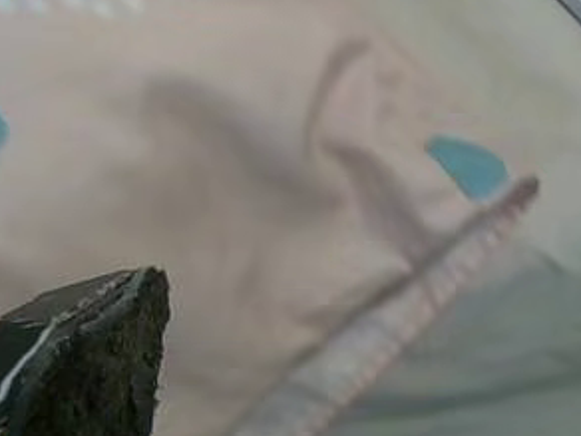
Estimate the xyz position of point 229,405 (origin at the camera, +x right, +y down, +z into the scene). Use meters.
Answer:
(-0.023, 0.073, 0.314)

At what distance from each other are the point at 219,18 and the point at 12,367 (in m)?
0.22

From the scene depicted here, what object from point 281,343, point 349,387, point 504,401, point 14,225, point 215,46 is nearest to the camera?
point 14,225

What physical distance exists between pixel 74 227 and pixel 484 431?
0.951ft

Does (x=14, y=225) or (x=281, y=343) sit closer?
(x=14, y=225)

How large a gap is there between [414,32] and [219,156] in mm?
177

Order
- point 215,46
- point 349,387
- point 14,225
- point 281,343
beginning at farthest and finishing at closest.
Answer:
point 349,387 > point 281,343 > point 215,46 > point 14,225

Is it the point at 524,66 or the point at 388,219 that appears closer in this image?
the point at 388,219

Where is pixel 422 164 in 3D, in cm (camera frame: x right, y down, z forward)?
(5.0, -2.0, 30.1)

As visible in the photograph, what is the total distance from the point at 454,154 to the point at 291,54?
73 millimetres

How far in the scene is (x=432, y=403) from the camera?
16.24 inches

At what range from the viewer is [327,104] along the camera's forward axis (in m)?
0.30

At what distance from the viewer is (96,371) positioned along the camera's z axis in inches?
3.31

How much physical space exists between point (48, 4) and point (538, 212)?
0.732 feet

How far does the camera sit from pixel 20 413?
68mm

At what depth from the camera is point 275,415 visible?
1.149 ft

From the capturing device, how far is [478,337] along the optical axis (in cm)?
37.2

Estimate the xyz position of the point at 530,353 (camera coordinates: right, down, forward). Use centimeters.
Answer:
(11.6, 6.6, 38.5)

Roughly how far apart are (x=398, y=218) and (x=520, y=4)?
169mm

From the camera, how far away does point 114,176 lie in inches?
10.09

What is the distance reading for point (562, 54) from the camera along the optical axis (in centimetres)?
39.2

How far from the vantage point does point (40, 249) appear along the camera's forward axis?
0.25m

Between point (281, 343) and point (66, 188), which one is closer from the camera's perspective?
point (66, 188)
